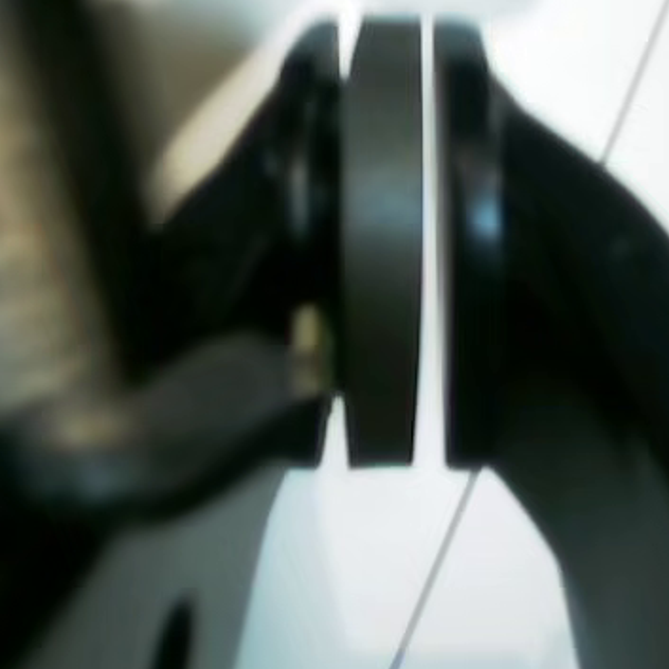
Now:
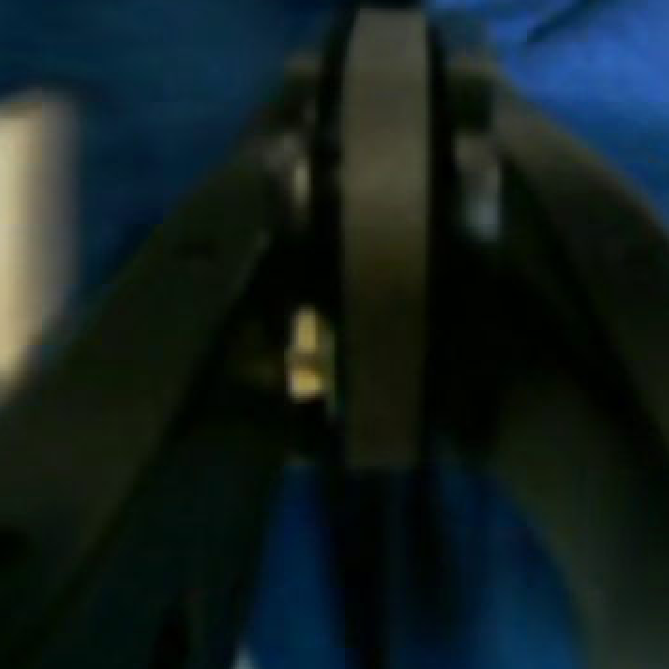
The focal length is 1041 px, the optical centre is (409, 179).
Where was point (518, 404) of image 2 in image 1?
on the gripper
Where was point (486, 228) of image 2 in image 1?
on the gripper
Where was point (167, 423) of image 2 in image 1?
on the gripper
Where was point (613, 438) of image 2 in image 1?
on the gripper
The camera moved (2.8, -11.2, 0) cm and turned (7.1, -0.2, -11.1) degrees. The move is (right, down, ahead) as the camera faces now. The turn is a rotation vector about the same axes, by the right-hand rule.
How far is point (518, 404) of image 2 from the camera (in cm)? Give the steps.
In image 1: it moves with the camera, so can't triangulate
Depth ≈ 9.1 cm
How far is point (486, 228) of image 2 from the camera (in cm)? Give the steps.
In image 1: it moves with the camera, so can't triangulate
Depth ≈ 9.2 cm
